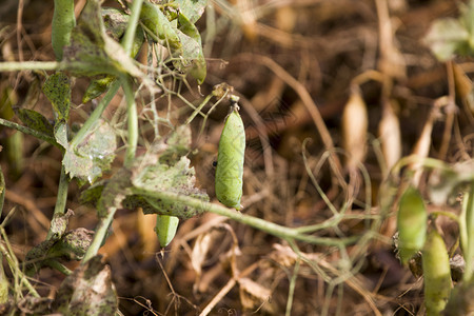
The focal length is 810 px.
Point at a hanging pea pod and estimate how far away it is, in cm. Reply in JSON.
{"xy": [231, 161], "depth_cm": 48.5}
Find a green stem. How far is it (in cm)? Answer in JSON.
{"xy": [249, 219], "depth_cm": 41.4}
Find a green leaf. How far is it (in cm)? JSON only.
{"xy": [165, 183], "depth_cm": 44.1}
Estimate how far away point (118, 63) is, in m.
0.431
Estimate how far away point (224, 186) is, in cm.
48.3
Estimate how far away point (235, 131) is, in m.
0.486
